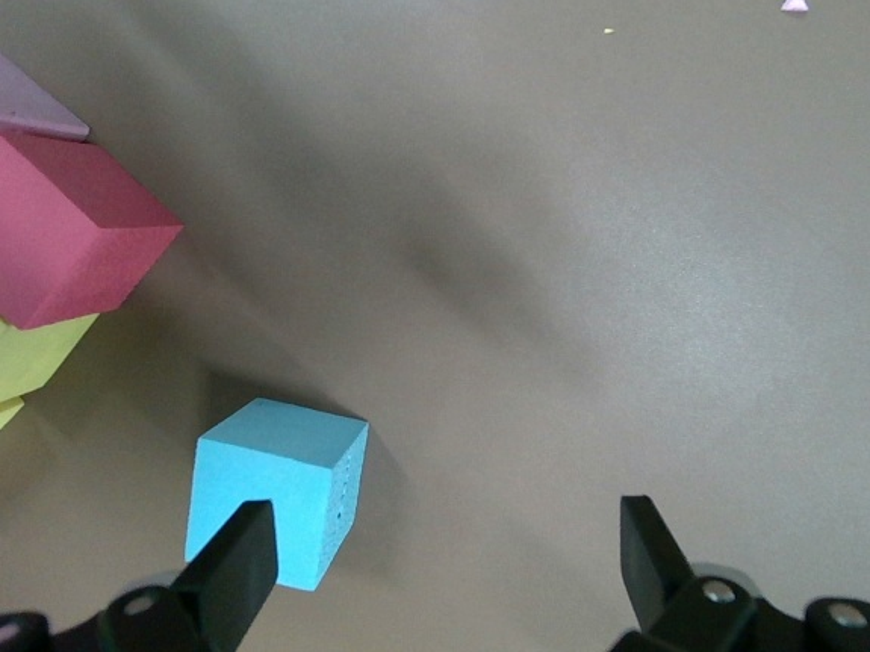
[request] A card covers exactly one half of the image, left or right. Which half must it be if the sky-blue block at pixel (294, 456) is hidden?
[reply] left
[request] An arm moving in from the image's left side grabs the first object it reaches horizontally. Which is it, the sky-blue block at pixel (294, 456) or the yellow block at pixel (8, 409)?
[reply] the yellow block
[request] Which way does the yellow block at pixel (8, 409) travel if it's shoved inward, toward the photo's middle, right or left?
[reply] right
